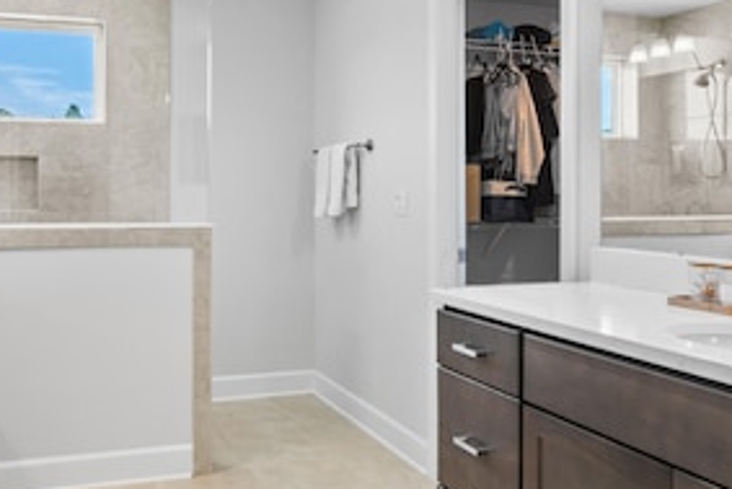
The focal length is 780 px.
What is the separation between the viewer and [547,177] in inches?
157

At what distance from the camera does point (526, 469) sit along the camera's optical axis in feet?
5.64

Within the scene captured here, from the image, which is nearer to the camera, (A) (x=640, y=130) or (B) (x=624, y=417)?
(B) (x=624, y=417)

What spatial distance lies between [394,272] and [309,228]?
1.08m

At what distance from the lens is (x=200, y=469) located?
125 inches

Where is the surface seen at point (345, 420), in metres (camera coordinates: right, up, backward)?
(-0.12, -0.87, -4.00)

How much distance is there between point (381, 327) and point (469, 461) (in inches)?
69.4

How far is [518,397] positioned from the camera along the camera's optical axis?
1746mm

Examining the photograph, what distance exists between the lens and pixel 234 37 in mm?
4244

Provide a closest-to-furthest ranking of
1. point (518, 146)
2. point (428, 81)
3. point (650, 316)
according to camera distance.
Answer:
point (650, 316)
point (428, 81)
point (518, 146)

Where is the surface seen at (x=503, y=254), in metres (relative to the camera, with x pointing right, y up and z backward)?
(0.72, -0.04, -4.30)

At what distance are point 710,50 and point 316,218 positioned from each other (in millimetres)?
2631

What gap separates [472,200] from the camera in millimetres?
3668

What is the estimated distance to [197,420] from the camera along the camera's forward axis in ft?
10.4

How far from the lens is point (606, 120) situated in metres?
2.32

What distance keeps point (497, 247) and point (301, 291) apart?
1.13 meters

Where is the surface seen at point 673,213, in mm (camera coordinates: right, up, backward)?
(814, 91, -2166)

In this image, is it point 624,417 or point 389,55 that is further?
point 389,55

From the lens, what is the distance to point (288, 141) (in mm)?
4408

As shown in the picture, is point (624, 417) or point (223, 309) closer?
point (624, 417)

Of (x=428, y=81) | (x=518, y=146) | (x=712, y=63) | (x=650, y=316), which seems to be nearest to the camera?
(x=650, y=316)

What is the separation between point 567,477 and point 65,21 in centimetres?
349

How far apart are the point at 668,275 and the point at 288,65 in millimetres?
2802
